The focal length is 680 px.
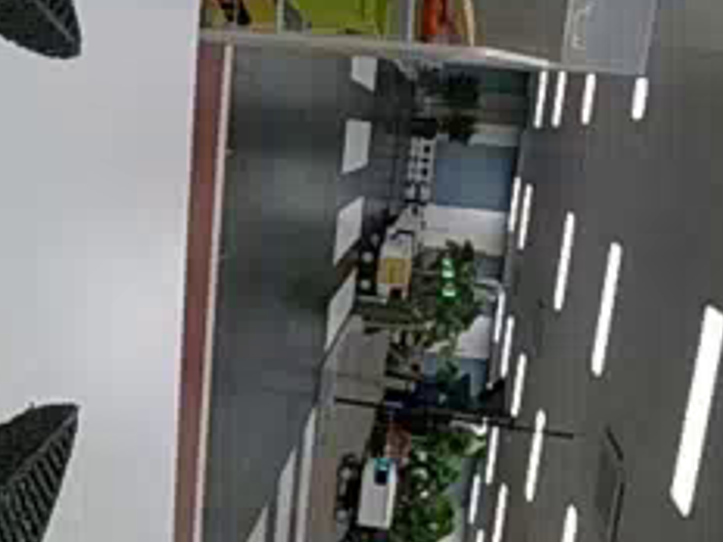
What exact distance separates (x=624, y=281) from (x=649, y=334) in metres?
0.780

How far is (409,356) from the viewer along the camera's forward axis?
8.280 m

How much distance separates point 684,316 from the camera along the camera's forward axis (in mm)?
4482

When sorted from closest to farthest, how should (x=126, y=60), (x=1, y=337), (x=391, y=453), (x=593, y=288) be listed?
1. (x=1, y=337)
2. (x=126, y=60)
3. (x=593, y=288)
4. (x=391, y=453)

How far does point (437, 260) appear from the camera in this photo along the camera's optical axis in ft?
28.029

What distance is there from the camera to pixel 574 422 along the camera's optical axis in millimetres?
6678

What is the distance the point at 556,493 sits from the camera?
700.5 centimetres

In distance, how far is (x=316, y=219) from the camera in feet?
17.858

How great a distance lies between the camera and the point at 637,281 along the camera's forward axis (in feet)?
17.973

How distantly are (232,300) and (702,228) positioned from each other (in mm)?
2975

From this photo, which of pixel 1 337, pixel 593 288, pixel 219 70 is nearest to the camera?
pixel 1 337

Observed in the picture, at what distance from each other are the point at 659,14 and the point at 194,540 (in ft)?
9.906

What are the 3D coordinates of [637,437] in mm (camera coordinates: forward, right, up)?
(5178, 2074, -1250)

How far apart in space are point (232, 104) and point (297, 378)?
2.633 meters

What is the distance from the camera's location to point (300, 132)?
4.614 meters

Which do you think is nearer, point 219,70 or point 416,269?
point 219,70

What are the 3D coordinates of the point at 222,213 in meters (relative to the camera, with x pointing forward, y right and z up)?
(3.304, -0.683, 0.286)

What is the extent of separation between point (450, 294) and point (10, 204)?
806.1 centimetres

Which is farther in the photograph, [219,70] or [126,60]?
[219,70]

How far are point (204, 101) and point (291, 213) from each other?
1.752 metres

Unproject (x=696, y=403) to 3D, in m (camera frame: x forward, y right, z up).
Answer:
(4.012, 1.958, -0.771)

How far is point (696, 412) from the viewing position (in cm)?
401.8
